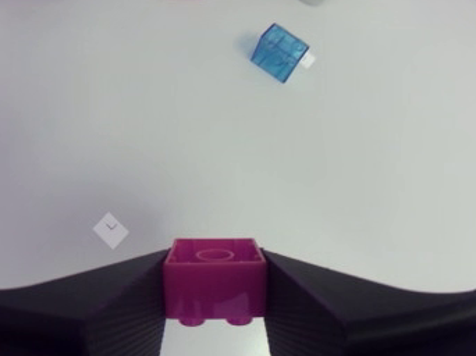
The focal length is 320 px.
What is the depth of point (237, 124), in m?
0.214
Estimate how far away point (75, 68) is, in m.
0.206
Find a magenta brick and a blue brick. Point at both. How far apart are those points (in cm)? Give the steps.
Magenta brick: pixel (215, 278), depth ≈ 8.9 cm
Blue brick: pixel (277, 52), depth ≈ 20.5 cm
Gap across the image ≈ 12.2 cm
Depth gap = 20.5 − 8.9 = 11.6 cm
Total distance = √(gap across the image² + depth gap²) = √(12.2² + 11.6²) = 16.8 cm
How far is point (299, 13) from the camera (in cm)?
25.2
